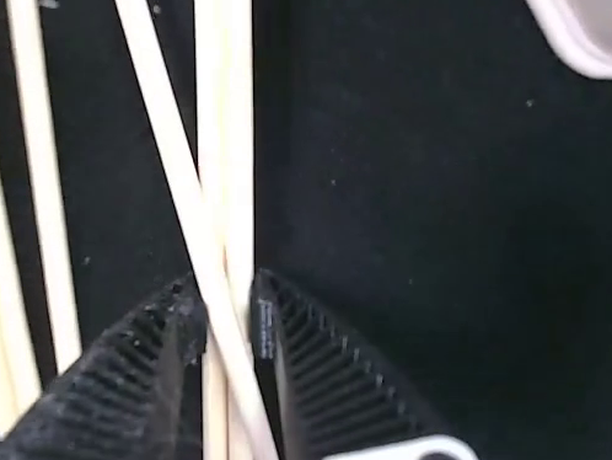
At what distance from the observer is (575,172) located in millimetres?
149

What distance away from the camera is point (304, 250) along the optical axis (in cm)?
14.0

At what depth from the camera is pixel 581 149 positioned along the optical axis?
0.148m

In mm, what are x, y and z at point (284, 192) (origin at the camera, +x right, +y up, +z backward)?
(-5, 9, -137)

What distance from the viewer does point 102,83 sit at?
12.7cm

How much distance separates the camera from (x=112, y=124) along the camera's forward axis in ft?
0.421

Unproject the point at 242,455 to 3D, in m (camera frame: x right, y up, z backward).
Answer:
(-0.016, -0.055, -0.137)

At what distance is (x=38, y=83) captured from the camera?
12.2 centimetres

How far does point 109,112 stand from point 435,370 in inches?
4.13

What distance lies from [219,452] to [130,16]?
0.341 feet

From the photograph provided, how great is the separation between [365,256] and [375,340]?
2.2cm

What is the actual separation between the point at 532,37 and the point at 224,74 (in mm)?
78

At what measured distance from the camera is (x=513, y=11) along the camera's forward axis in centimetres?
14.0

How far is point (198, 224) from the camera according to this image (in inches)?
4.79

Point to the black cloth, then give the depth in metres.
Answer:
(431, 239), 0.145 metres
